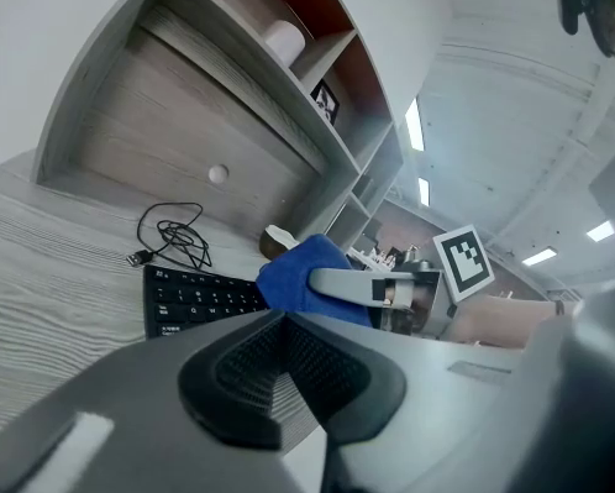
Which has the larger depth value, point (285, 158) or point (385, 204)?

Point (385, 204)

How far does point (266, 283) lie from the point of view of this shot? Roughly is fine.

19 centimetres

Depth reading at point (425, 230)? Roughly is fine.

528 centimetres

